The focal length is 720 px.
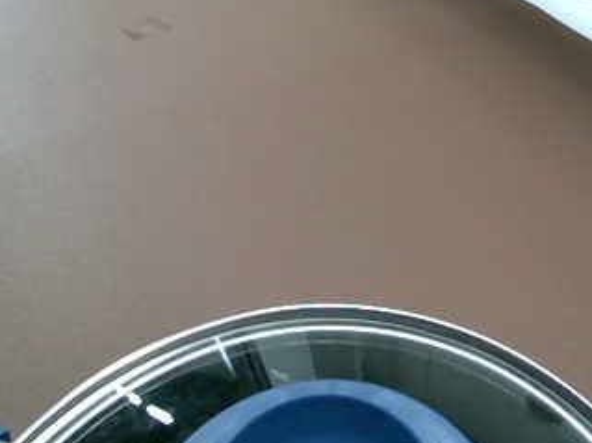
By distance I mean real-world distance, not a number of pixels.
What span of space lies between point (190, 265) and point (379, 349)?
6.34 inches

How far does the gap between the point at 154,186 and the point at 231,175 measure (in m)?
0.039

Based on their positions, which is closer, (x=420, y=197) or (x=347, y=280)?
(x=347, y=280)

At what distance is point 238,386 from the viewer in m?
0.199

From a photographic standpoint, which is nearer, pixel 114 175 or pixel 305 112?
pixel 114 175

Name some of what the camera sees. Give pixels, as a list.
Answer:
- clear glass lid [349,349]

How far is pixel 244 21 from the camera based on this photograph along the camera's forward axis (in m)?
0.513

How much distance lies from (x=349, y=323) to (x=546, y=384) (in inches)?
2.22

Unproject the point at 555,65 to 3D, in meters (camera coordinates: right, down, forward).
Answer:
(0.183, -0.110, 0.484)

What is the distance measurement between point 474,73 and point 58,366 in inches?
12.36

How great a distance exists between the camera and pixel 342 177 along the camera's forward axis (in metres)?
0.392

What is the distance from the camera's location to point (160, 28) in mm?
502

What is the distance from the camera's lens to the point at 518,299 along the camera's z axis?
1.085ft

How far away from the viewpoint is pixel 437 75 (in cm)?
46.9

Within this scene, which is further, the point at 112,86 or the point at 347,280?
the point at 112,86

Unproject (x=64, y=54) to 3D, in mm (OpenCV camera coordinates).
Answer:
(-147, -107, 474)

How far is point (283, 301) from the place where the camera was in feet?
1.086

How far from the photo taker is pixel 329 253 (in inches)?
13.86
